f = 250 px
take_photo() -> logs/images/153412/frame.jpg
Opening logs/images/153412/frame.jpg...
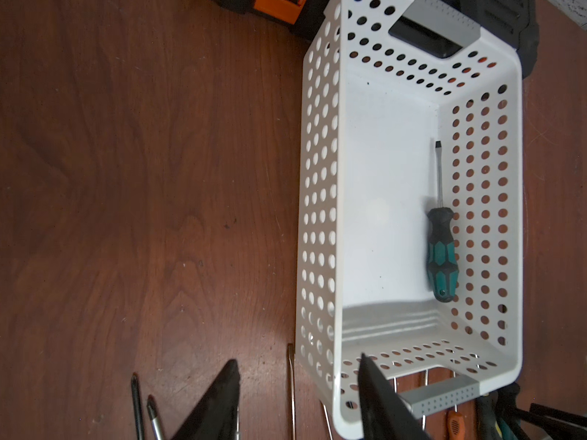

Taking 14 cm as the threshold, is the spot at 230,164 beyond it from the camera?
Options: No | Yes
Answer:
Yes
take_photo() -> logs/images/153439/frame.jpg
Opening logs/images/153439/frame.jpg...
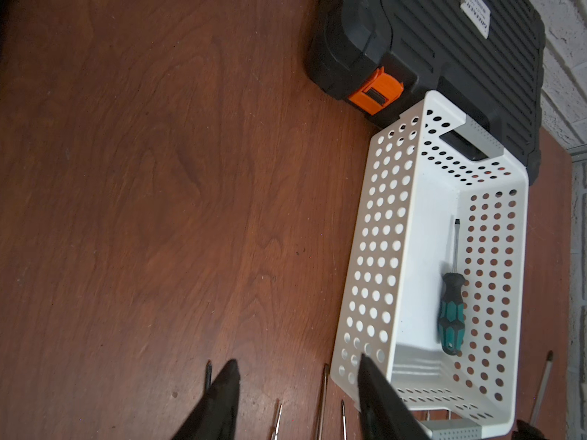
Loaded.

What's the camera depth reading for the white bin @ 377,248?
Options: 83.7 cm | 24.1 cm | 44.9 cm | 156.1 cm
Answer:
24.1 cm
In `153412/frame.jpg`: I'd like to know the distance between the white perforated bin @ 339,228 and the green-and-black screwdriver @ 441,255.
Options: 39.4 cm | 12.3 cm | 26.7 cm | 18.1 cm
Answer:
18.1 cm
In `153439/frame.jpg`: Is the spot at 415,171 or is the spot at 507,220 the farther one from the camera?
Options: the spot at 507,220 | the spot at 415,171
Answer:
the spot at 507,220
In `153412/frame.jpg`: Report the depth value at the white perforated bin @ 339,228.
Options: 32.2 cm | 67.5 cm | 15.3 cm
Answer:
15.3 cm
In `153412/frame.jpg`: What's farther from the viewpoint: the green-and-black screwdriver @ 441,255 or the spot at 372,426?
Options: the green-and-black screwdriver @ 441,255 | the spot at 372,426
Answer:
the green-and-black screwdriver @ 441,255
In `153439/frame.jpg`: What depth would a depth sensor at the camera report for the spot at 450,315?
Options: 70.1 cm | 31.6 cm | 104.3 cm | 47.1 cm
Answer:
31.6 cm
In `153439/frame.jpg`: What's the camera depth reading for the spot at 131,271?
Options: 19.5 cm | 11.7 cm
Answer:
19.5 cm
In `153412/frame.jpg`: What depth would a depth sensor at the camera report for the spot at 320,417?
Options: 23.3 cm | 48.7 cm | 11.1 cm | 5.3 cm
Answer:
23.3 cm
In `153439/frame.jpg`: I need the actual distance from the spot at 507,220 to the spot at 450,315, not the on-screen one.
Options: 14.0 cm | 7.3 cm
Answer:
14.0 cm
